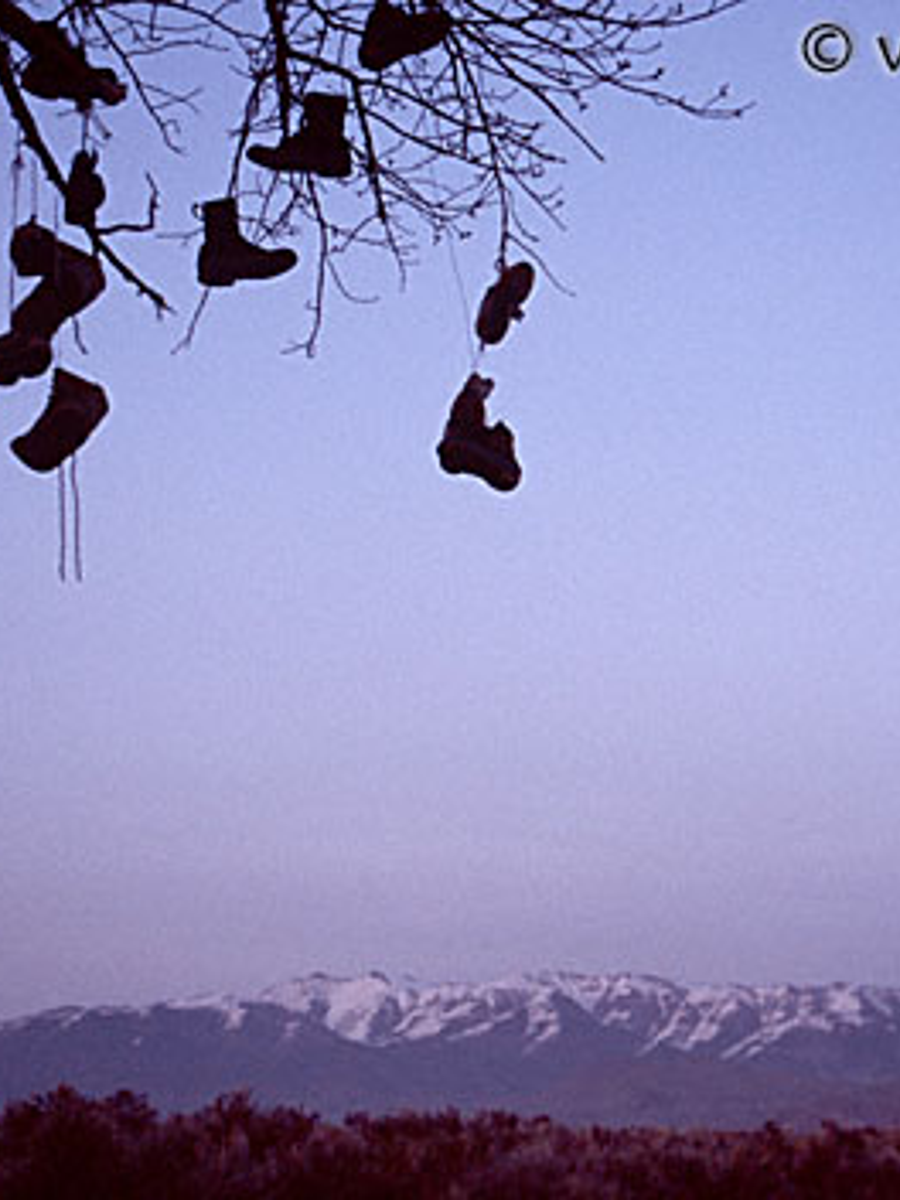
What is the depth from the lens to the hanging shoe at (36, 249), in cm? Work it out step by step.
Edges: (33, 221), (33, 277)
Real size across the line of sight ≈ 20.5 cm
Size in the image = 277 - 221 = 56 px
Focal length ≈ 1420 px
Depth = focal length * real size / size in the image = 1420 * 20.5 / 56 = 519.8 cm
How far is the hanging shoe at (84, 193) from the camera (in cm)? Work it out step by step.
Edges: (95, 152), (69, 223)
Real size across the line of sight ≈ 30.1 cm
Size in the image = sqrt((95 - 69)^2 + (223 - 152)^2) = 76 px
Depth = focal length * real size / size in the image = 1420 * 30.1 / 76 = 562.4 cm
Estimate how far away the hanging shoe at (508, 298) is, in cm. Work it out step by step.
Edges: (519, 261), (488, 346)
Real size across the line of sight ≈ 35.9 cm
Size in the image = sqrt((519 - 488)^2 + (346 - 261)^2) = 90 px
Depth = focal length * real size / size in the image = 1420 * 35.9 / 90 = 566.4 cm
